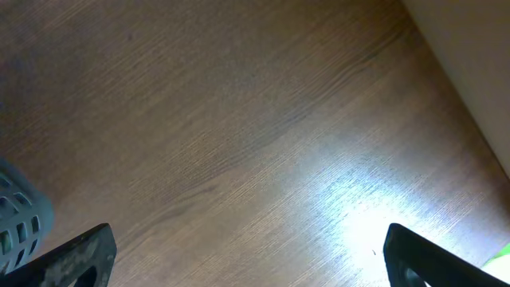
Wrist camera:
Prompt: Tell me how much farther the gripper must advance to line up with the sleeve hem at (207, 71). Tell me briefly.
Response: I don't see any sleeve hem in this image.

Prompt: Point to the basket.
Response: (16, 215)

